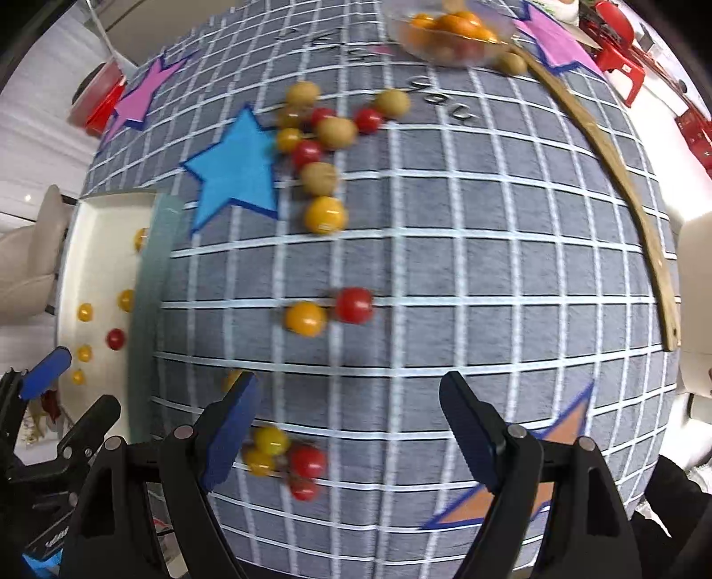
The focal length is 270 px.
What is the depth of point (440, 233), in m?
0.16
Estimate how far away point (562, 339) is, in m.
0.15
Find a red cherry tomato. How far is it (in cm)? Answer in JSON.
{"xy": [354, 302], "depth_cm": 15.4}
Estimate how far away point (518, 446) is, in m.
0.06
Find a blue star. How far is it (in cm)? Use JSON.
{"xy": [233, 169], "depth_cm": 19.3}
